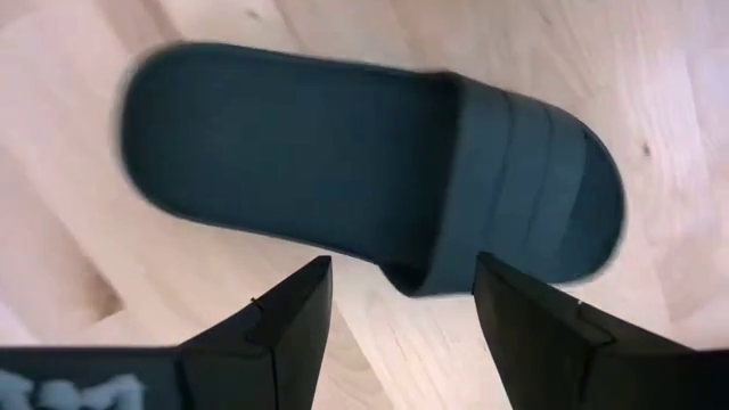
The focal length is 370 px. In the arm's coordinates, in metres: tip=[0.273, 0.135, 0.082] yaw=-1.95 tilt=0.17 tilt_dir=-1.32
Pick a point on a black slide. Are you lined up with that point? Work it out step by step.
Black slide: at (406, 169)
Spot straight below the gripper: (365, 204)
Gap right in the picture ~ 0.020 m
Gap up in the picture ~ 0.017 m
Picture right, in the arm's axes = (cos(yaw), sin(yaw)) = (cos(-1.95), sin(-1.95)) = (-0.370, -0.929)
Picture up, in the arm's axes = (-sin(yaw), cos(yaw)) = (0.929, -0.370)
Move = gap right * picture right + gap up * picture up = 0.020 * (-0.370, -0.929) + 0.017 * (0.929, -0.370) = (0.008, -0.025) m
Target = tip + move = (0.273, 0.135) + (0.008, -0.025) = (0.281, 0.110) m
Length of the move = sqrt(0.008**2 + (-0.025)**2) = 0.026 m
Lined up (within 0.02 m)? 0.026 >= 0.02, so no
